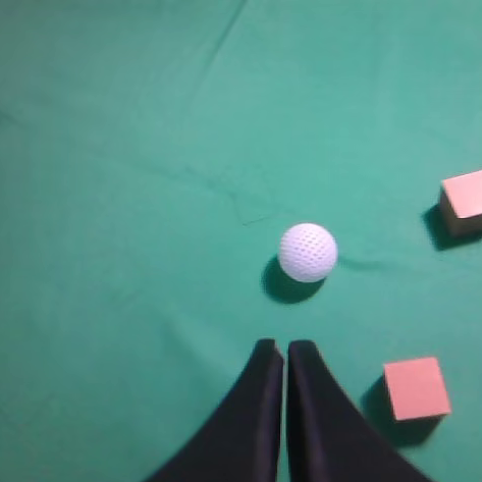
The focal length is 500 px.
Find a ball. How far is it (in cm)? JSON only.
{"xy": [309, 252], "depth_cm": 32.6}
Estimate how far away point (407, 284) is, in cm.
35.2
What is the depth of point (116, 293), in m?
0.376
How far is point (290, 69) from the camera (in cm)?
45.5
